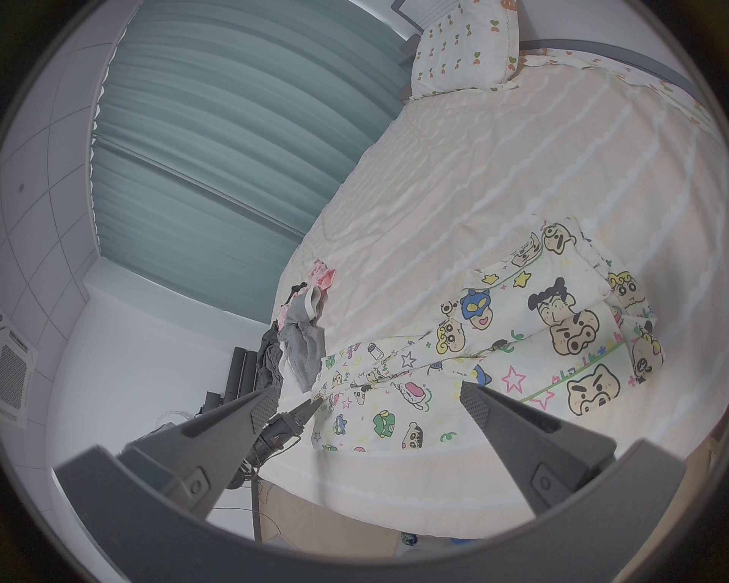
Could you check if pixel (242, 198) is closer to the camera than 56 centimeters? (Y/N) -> N
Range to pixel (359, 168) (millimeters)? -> 986
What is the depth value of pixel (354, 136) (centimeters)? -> 115.5
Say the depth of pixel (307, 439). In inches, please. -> 17.5
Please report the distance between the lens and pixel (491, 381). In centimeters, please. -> 17.3
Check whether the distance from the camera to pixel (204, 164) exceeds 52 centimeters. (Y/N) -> Y
